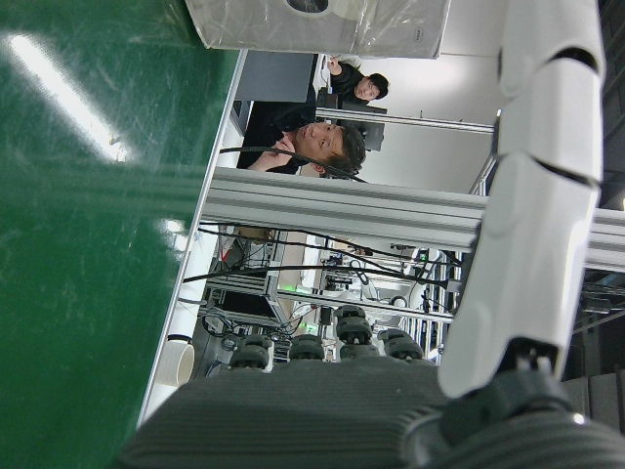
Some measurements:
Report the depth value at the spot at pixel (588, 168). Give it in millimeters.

The camera is 73 mm from the spot at pixel (588, 168).

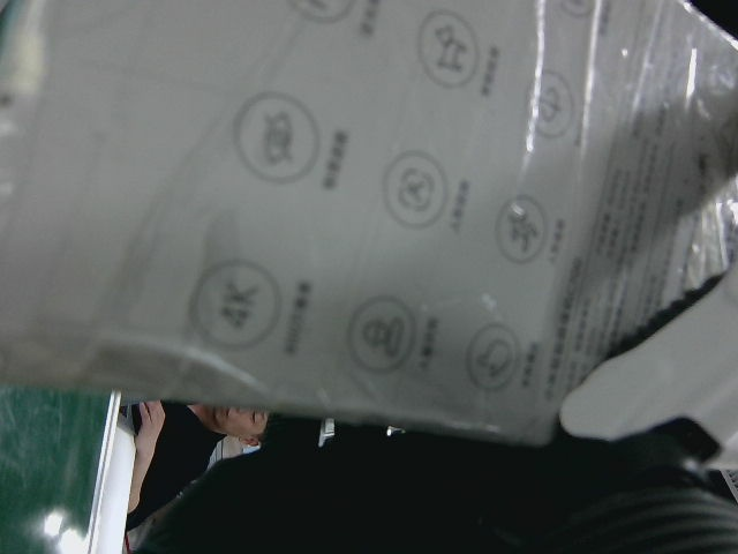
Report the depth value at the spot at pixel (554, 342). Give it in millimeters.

The camera is 86 mm from the spot at pixel (554, 342).

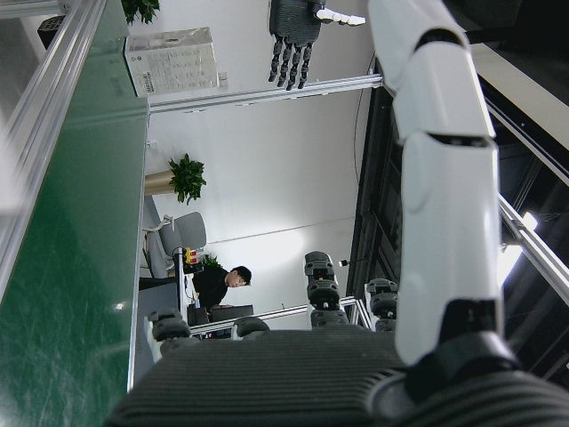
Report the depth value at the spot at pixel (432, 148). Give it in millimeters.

The camera is 85 mm from the spot at pixel (432, 148).

